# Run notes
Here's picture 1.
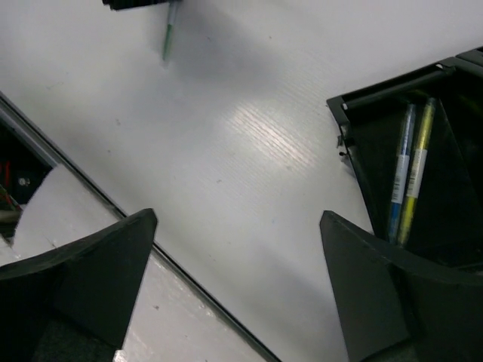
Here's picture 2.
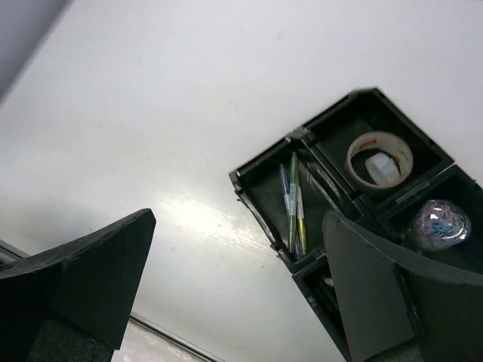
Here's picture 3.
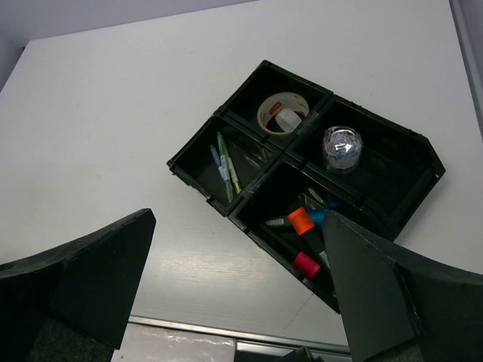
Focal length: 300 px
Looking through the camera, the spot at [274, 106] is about 0.52m away.
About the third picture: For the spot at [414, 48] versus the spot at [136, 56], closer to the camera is the spot at [414, 48].
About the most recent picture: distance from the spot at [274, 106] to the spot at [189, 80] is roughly 0.22m
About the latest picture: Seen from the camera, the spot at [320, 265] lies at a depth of 0.39m.
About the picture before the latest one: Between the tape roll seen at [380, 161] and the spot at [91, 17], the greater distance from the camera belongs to the spot at [91, 17].
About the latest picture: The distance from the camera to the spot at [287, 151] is 0.41m.
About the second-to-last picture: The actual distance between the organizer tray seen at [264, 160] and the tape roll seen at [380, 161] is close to 0.16m.
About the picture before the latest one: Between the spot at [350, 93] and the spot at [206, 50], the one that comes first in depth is the spot at [350, 93].
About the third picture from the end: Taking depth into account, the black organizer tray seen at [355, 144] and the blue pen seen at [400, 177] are 0.09m apart.
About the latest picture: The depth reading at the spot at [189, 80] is 0.63m.
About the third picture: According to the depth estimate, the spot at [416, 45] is 0.53m from the camera.
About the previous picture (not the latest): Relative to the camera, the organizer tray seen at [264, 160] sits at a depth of 0.45m.
